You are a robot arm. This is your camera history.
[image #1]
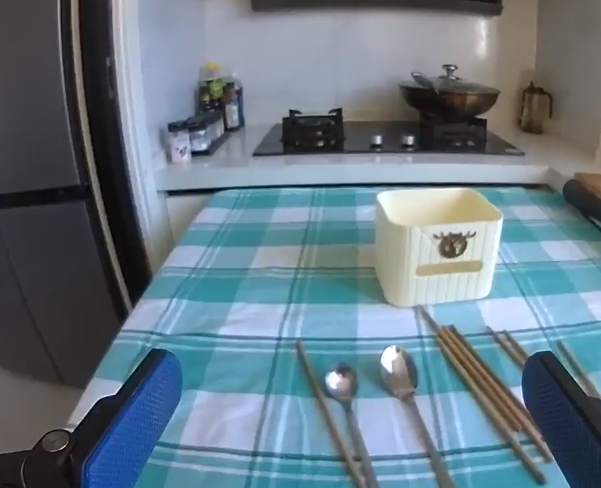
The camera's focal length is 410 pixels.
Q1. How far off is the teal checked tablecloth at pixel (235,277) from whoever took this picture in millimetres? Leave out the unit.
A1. 646

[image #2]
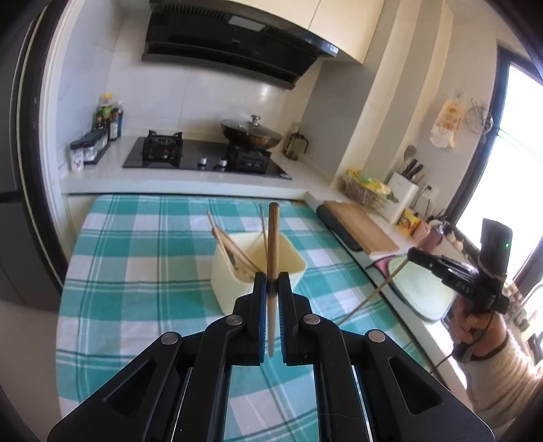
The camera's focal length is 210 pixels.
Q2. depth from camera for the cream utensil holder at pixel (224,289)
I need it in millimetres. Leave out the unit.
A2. 389

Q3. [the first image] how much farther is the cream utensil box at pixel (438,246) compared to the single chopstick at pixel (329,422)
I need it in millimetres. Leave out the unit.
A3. 117

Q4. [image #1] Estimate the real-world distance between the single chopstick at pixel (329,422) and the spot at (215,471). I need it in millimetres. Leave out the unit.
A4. 126

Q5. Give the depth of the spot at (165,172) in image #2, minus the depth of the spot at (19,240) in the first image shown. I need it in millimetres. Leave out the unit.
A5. -389

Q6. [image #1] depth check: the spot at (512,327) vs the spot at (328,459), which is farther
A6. spot at (512,327)

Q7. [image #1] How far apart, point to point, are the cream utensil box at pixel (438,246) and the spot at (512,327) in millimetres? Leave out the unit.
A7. 154

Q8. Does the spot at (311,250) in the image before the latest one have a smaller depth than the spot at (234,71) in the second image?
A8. Yes.

